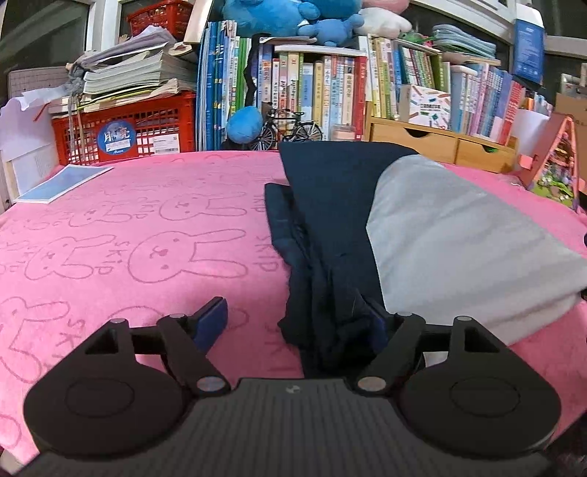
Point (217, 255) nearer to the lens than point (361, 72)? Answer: Yes.
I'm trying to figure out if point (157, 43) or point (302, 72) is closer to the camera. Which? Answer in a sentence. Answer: That's point (157, 43).
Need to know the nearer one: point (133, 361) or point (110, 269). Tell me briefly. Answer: Closer: point (133, 361)
